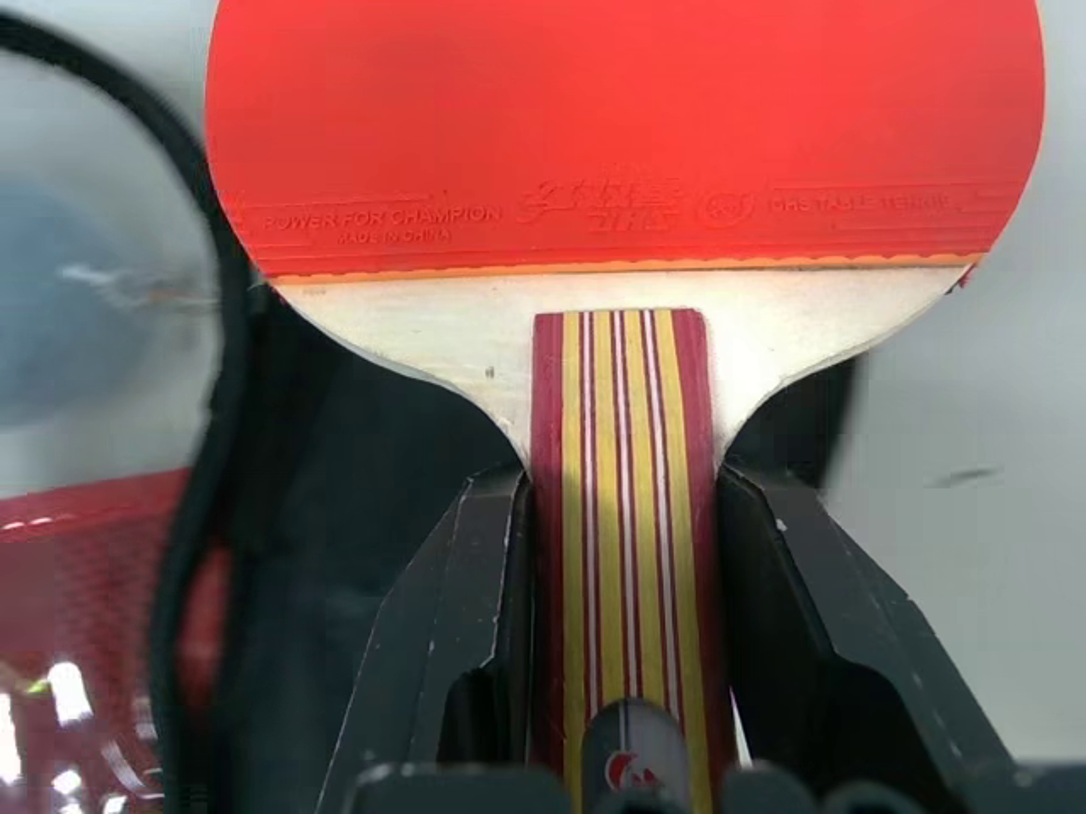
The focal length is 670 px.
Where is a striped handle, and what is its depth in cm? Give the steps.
Location: (628, 653)
Opposite edges: (541, 563), (717, 561)
Size in pixels = sqrt((717 - 541)**2 + (563 - 561)**2) = 176 px
Physical size ~ 2.2 cm
Distance from the camera = focal length * physical size / size in pixels = 670 * 2.2 / 176 = 8.4 cm
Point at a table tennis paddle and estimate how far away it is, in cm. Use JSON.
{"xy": [608, 219], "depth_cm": 10.2}
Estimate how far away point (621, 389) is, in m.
0.091
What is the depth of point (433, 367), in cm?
9.7
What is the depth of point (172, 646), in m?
0.180
